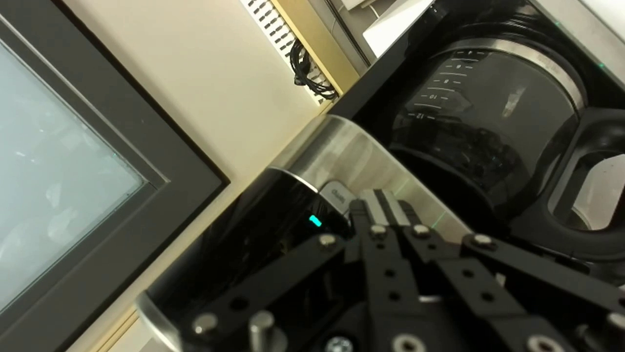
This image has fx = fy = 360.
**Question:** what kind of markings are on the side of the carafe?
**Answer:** light level lines with numbers

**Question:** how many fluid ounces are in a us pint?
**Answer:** there are 16 us fluid ounces in a us pint.

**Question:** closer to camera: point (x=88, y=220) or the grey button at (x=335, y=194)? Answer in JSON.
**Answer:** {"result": "grey button at (x=335, y=194)"}

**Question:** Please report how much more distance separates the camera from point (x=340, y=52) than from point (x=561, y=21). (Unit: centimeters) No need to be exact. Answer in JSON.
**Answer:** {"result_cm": 26}

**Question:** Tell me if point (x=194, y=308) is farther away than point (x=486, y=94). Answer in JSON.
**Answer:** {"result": false}

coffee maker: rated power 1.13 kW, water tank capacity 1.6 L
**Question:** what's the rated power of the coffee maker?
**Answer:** 1.13 kW

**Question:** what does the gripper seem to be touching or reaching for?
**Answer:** the button on the silver panel

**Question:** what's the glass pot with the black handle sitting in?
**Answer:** a black and silver coffee maker

